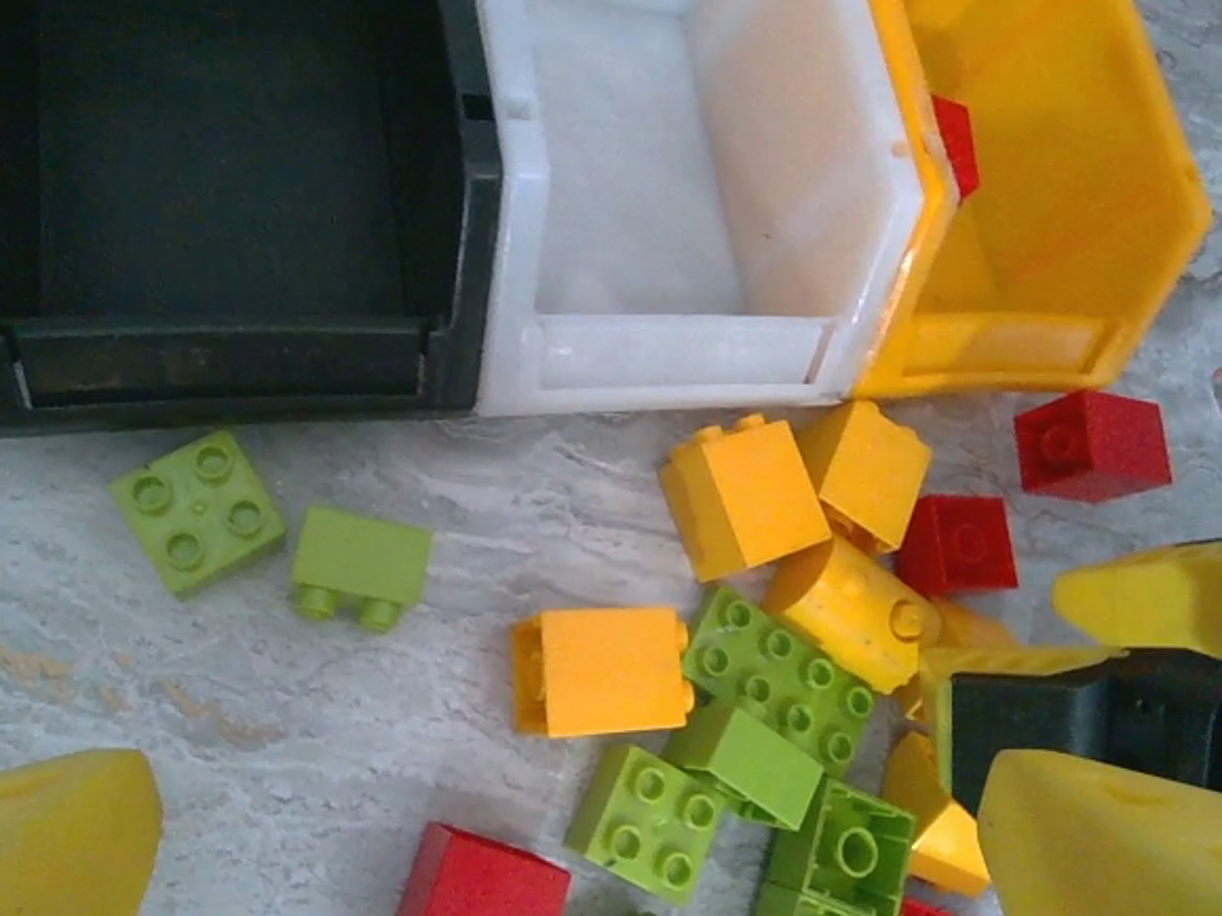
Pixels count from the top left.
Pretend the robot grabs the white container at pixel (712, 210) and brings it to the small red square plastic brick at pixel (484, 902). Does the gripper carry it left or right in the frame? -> Left
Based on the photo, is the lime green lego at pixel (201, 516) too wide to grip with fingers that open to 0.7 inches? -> Yes
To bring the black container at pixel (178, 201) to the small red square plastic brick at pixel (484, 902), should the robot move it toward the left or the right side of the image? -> Right
